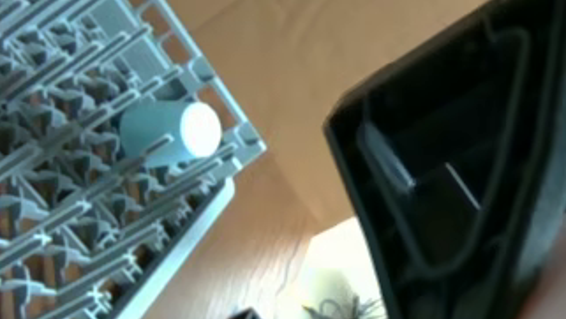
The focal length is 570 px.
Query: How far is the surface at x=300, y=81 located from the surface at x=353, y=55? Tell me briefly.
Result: The distance separating the surface at x=300, y=81 and the surface at x=353, y=55 is roughly 9.9 centimetres.
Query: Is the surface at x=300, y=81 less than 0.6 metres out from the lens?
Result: No
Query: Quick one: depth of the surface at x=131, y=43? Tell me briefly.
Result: Seen from the camera, the surface at x=131, y=43 lies at a depth of 73.3 centimetres.
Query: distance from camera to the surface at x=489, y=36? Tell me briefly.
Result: From where the picture was taken, the surface at x=489, y=36 is about 11.0 centimetres away.
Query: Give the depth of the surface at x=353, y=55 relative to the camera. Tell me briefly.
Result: In camera coordinates, the surface at x=353, y=55 has a depth of 93.0 centimetres.
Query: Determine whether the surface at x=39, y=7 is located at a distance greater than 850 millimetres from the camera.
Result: No
